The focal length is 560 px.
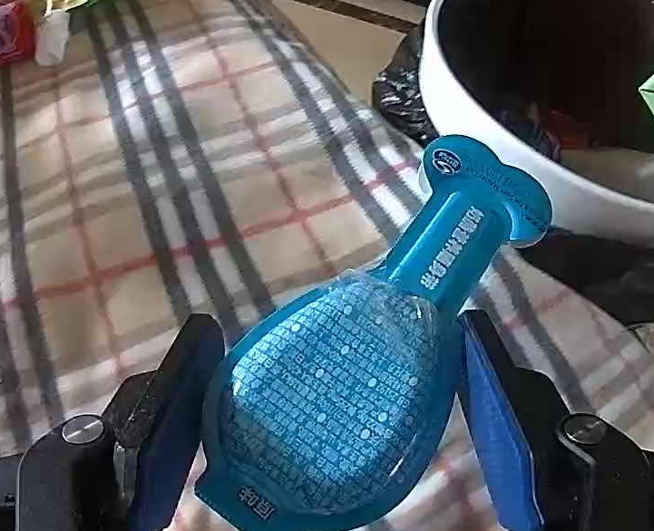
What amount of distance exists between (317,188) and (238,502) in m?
0.140

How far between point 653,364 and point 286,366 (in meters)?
0.157

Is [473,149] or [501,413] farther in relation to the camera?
[473,149]

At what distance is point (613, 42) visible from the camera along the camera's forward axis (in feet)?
1.015

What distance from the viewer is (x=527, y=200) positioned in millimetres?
132

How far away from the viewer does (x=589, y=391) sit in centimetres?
17.3

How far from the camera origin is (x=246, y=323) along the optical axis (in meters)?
0.180

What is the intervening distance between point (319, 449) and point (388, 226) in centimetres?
11.9

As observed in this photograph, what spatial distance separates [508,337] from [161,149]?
0.149 metres

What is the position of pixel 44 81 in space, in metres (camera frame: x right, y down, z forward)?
(-0.138, -0.085, 0.237)

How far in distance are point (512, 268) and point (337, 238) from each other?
6.3cm

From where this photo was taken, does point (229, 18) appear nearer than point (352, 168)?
No

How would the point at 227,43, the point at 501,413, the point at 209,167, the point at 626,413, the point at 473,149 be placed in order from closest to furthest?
the point at 501,413 → the point at 473,149 → the point at 626,413 → the point at 209,167 → the point at 227,43

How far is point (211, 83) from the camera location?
235 mm

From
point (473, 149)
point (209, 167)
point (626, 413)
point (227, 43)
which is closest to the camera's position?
point (473, 149)

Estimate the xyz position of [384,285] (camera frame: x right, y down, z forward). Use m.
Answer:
(0.012, 0.004, 0.115)

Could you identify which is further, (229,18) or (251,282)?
(229,18)

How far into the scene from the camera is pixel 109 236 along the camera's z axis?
19.3 centimetres

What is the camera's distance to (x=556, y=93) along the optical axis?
354mm

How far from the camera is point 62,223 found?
0.634ft

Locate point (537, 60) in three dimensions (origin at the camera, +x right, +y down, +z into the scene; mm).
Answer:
(141, -133, 335)

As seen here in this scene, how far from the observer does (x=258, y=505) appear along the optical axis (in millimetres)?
96
